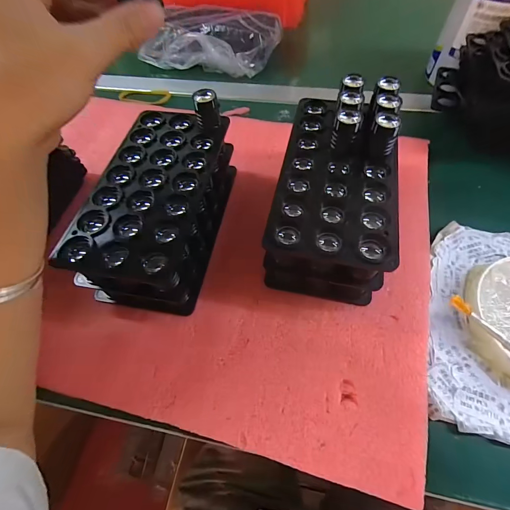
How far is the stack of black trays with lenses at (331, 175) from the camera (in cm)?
27.2
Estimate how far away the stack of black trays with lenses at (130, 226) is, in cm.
28.7
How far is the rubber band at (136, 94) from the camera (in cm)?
46.7
